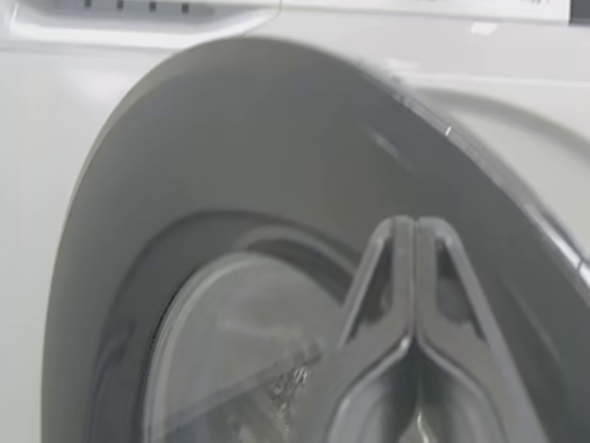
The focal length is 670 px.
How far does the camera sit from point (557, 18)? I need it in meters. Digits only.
0.397
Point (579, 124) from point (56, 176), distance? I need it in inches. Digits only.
13.4
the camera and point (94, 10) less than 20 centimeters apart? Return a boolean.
False
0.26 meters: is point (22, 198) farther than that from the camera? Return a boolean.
True
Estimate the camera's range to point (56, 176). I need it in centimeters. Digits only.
45.8
